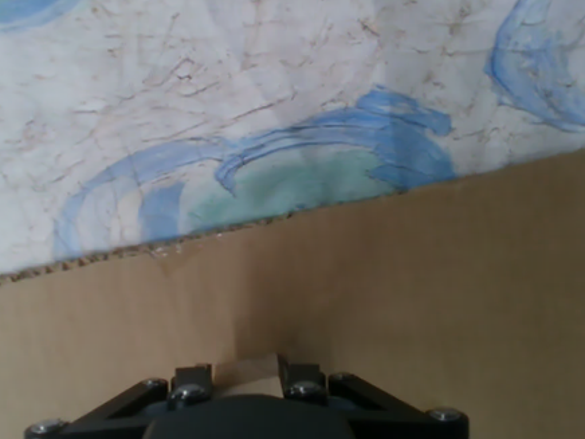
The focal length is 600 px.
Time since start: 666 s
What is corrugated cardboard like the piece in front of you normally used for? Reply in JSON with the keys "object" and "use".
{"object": "cardboard", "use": "making boxes and packaging"}

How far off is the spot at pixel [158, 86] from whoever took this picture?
Estimated at 270 mm.

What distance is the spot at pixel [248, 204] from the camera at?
Approximately 280 mm.

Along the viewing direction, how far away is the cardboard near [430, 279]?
Maybe 288 mm.

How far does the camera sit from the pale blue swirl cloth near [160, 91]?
About 271 mm from the camera.

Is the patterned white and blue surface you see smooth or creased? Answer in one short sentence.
It is creased, with many fine wrinkles.

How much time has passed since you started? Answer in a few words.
666 seconds

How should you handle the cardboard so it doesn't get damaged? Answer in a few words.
Gently, without bending or crushing it

